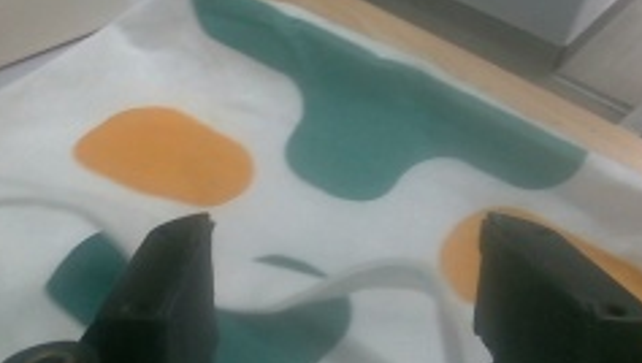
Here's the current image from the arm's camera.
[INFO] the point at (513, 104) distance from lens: 0.440 m
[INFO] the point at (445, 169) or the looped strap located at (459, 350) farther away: the point at (445, 169)
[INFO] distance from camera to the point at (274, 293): 0.240 m
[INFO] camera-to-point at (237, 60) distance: 0.334 m
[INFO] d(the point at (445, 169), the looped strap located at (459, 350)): 0.095 m
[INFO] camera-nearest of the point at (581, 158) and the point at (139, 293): the point at (139, 293)
